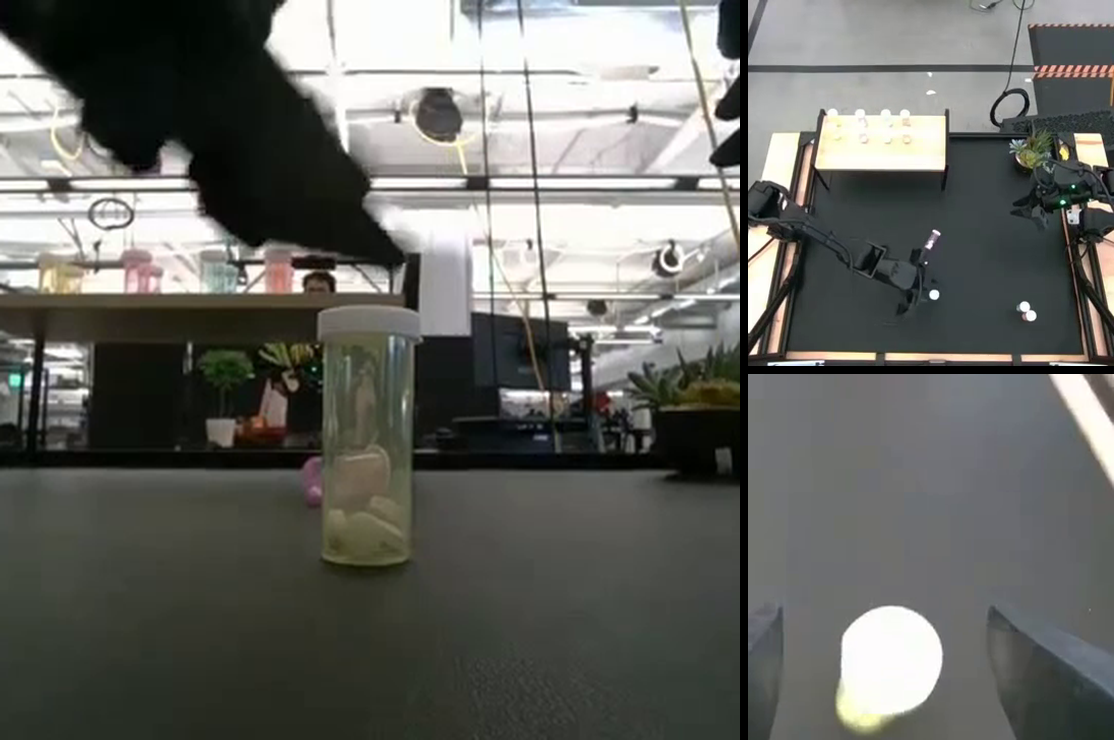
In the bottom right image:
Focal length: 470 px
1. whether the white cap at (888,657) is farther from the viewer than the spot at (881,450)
No
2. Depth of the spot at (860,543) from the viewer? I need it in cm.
21.2 cm
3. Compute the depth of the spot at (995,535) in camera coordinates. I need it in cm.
23.1 cm
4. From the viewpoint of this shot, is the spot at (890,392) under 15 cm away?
No
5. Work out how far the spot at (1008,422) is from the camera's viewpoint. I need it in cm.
26.9 cm
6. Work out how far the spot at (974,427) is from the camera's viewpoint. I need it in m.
0.262 m
